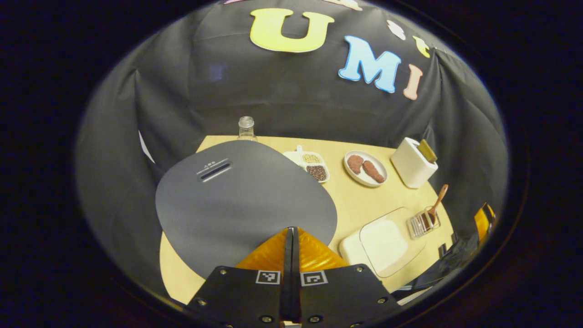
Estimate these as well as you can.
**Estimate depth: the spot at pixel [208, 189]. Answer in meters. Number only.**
0.185

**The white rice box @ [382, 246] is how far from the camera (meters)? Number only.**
0.308

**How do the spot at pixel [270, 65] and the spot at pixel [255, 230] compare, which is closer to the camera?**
spot at pixel [255, 230]

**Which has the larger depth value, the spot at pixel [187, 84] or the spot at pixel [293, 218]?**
spot at pixel [187, 84]

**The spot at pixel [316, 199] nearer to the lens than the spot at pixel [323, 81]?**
yes

